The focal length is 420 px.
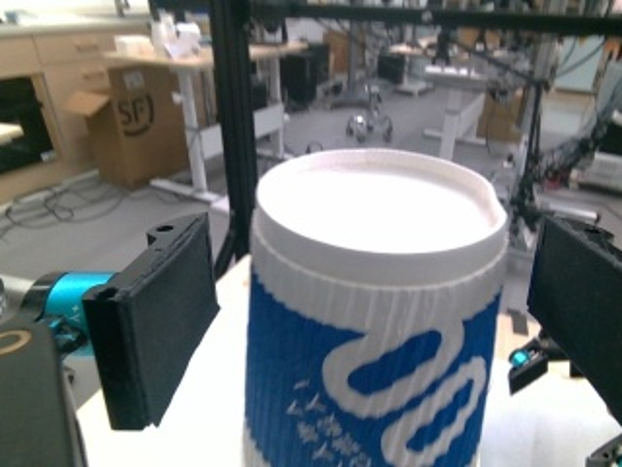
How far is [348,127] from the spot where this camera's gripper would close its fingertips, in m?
3.544

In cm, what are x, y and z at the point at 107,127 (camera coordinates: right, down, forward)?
(-110.1, -57.7, 235.1)

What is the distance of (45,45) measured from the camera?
232.9 centimetres

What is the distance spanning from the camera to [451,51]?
149.6 cm

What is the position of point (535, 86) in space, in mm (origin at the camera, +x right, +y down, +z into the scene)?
(802, -524, 1454)

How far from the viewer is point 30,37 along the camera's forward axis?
2.260 meters

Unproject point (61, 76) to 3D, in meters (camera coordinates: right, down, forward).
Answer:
(-1.400, -0.880, 2.437)

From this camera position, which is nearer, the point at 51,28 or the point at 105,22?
the point at 51,28

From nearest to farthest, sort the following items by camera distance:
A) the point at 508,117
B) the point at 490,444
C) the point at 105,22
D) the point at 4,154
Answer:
the point at 490,444
the point at 4,154
the point at 105,22
the point at 508,117

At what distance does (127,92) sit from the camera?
229.0 centimetres

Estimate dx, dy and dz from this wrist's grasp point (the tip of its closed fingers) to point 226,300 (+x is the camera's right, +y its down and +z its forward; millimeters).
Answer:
(-139, 91, 514)

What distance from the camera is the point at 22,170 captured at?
7.812ft

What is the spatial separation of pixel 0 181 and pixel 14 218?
26.8 cm

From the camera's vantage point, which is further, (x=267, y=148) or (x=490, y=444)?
(x=267, y=148)

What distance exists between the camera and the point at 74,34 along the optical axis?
8.037 ft

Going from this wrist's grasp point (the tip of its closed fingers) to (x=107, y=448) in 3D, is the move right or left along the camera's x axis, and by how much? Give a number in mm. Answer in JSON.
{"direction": "left", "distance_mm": 217}

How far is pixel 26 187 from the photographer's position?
2.409m

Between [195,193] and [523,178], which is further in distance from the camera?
[195,193]

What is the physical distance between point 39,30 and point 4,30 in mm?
167

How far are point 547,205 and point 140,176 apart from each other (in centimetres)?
235.4

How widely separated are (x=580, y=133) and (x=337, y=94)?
2374 millimetres

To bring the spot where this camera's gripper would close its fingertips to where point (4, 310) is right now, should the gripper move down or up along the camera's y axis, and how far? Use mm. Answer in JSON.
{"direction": "down", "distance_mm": 170}

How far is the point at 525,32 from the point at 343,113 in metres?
3.197

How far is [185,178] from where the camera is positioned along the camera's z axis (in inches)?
102.56

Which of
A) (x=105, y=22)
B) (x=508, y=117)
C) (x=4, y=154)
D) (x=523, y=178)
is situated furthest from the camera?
(x=508, y=117)

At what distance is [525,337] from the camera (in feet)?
1.885

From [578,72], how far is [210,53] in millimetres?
4778
